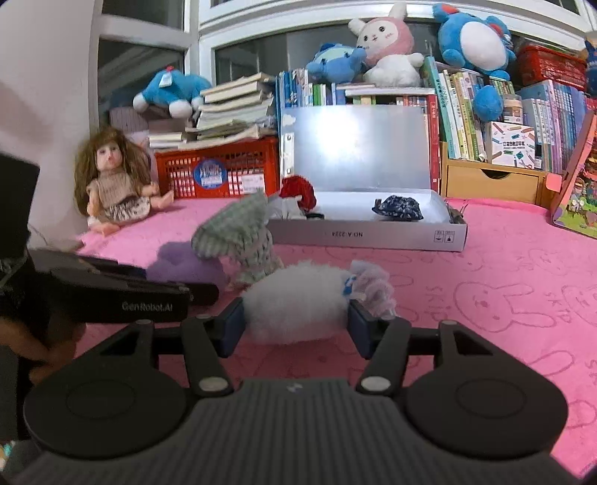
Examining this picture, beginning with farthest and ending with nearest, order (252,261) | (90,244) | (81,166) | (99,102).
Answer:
1. (99,102)
2. (81,166)
3. (90,244)
4. (252,261)

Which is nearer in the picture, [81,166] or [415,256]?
[415,256]

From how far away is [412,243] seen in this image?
318mm

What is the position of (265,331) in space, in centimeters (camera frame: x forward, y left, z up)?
(12.6, 1.4, -4.4)

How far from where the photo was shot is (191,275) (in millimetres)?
220

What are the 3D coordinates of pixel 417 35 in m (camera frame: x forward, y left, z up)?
(0.599, -0.358, 0.594)

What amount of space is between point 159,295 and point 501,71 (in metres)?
0.810

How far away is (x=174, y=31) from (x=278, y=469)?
1.057 metres

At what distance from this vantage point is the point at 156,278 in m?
0.211

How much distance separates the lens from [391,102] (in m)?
0.547

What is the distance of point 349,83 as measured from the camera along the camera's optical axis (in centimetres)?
56.0

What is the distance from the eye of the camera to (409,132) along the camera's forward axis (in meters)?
0.534

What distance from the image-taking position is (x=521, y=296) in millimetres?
202

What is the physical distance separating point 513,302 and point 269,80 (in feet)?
2.011

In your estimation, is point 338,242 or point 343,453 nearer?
point 343,453

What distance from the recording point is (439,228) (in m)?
0.302

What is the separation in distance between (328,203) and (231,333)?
452 millimetres

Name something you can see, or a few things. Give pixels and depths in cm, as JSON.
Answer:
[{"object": "white plush", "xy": [295, 306], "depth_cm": 12.7}]
